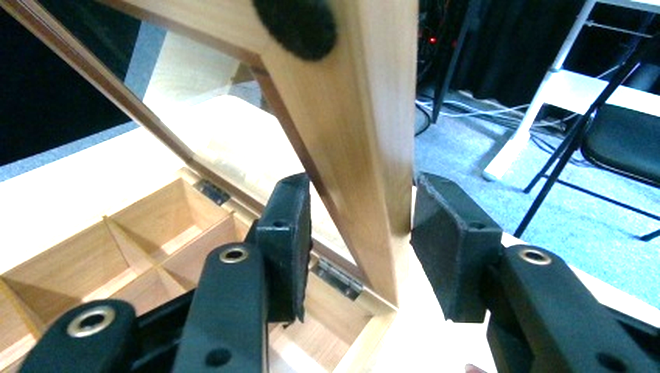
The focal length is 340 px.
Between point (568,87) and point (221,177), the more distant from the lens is point (568,87).
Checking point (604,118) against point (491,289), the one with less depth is point (491,289).
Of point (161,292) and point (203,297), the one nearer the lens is point (203,297).
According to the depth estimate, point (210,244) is 26.8 centimetres from the camera.
